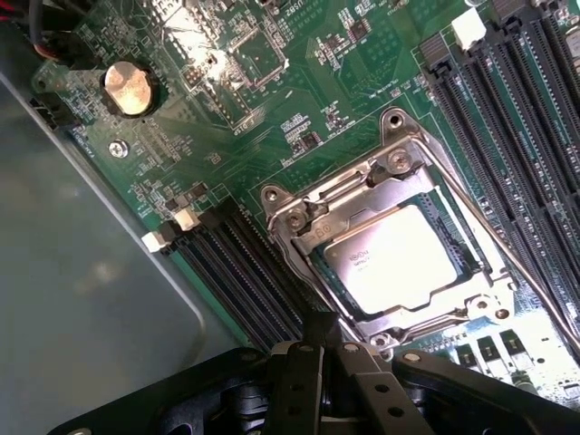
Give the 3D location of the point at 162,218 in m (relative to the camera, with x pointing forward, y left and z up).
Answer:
(0.164, 0.059, 0.001)

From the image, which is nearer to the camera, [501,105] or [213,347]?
[501,105]

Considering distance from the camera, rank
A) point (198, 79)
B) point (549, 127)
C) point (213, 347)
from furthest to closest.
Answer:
point (213, 347) > point (198, 79) > point (549, 127)

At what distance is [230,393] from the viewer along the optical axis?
0.311ft

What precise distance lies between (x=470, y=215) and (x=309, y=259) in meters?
0.065

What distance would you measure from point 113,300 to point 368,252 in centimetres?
10.3

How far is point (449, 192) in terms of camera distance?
0.131 m

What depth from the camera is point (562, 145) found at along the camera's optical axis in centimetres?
11.6

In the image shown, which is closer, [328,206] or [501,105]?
[501,105]

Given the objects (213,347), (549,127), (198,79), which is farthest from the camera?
(213,347)

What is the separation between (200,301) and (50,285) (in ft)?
0.226

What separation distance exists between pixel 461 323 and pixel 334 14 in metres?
0.130

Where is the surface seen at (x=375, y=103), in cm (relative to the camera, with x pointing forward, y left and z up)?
(12.7, -3.1, 4.2)

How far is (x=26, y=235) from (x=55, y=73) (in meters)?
0.070

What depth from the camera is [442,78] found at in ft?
0.356

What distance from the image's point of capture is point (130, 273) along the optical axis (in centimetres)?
15.3

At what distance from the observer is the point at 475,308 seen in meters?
0.145

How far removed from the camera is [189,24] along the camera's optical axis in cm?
12.8

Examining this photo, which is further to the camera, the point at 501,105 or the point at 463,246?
the point at 463,246

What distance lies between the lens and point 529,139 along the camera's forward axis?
4.66 inches

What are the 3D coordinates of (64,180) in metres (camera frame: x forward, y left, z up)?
(0.146, 0.093, 0.017)

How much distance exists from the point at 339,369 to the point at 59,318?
0.094 m

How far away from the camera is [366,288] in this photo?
0.149m
